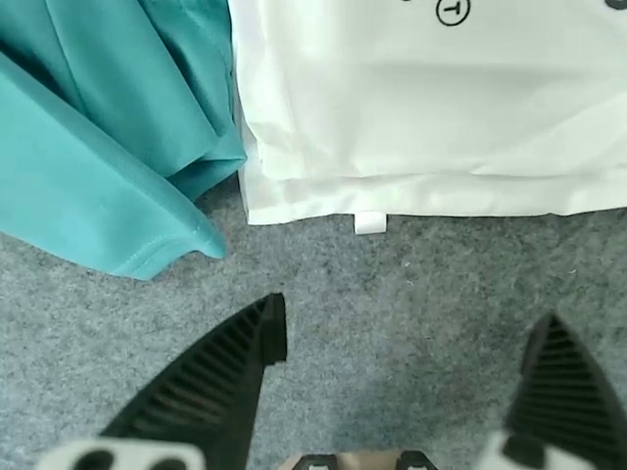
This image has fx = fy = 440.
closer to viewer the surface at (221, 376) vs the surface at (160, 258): the surface at (221, 376)
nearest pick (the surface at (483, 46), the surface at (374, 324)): the surface at (483, 46)
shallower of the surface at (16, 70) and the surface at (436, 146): the surface at (16, 70)
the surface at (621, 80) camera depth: 162 mm
